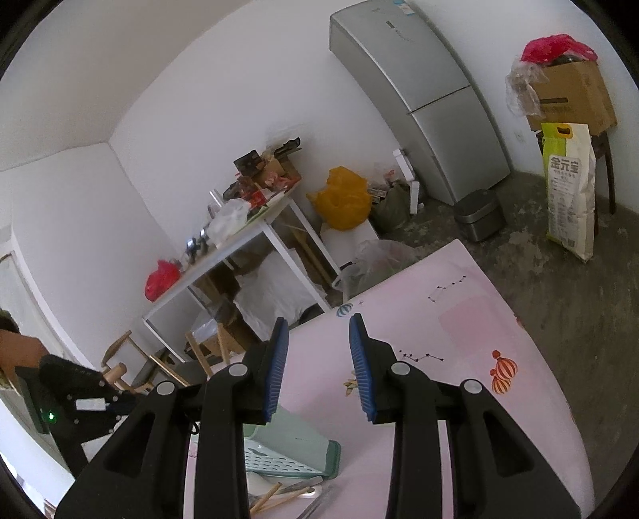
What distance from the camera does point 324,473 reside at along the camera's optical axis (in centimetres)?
20.9

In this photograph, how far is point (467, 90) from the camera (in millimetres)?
1096

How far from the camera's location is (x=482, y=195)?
1.063 m

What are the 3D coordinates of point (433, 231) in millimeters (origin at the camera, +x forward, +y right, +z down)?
(1486, 770, -213)

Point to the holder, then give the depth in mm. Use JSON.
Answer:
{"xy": [291, 446], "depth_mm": 196}

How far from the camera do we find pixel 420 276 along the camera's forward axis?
0.449 metres

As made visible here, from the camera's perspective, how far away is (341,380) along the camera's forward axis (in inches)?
14.03

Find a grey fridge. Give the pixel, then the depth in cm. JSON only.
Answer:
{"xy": [419, 100], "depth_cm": 117.3}

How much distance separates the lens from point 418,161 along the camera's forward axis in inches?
64.87

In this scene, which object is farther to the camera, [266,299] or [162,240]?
[162,240]

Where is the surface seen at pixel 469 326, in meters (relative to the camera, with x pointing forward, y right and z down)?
(0.286, 0.211, 0.087)

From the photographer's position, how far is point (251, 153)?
1.676m

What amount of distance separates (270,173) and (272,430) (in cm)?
173.4

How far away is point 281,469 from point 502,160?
6.571ft

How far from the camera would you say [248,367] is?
0.079 meters

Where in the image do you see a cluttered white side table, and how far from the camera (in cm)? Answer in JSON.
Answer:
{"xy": [248, 239], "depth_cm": 95.0}

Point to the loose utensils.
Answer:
(279, 498)

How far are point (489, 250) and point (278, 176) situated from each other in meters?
1.445

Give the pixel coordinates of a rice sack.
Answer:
(569, 191)

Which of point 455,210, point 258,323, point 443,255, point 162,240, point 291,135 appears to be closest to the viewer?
point 443,255

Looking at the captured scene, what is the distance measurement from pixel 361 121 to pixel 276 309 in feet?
5.263

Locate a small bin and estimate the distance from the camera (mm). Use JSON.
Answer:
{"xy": [479, 215], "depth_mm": 1010}

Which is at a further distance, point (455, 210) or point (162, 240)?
point (162, 240)
